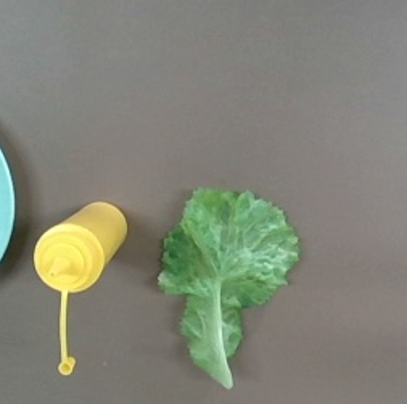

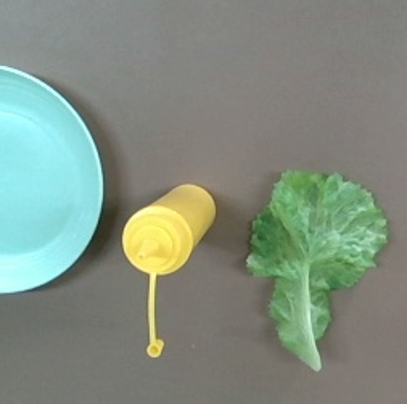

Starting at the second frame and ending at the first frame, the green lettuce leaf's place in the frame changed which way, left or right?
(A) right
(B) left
(B)
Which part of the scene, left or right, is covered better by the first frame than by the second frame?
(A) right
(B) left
(A)
